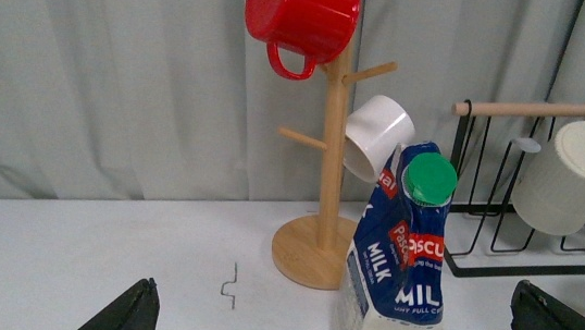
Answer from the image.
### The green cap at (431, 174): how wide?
Approximately 3.0 cm.

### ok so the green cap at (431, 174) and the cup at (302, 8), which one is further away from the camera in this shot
The cup is the more distant one.

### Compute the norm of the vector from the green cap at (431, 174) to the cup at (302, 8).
Close to 15.7 cm.

